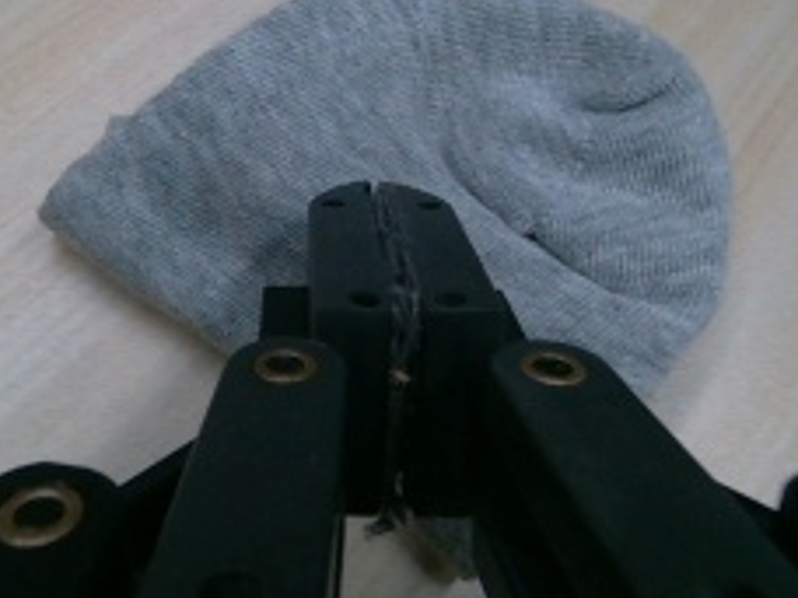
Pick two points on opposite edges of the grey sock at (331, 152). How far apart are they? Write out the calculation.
Real size ≈ 9.1 cm
Endpoints: (111, 130), (727, 192)
Size in the image = sqrt((727 - 111)^2 + (192 - 130)^2) = 619 px
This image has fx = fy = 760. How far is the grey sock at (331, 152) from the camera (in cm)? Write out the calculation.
Depth = focal length * real size / size in the image = 760 * 9.1 / 619 = 11.2 cm
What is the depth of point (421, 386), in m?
0.076
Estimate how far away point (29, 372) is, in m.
0.109
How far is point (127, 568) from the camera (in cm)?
6.0
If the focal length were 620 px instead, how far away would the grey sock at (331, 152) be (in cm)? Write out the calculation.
Depth = focal length * real size / size in the image = 620 * 9.1 / 619 = 9.1 cm
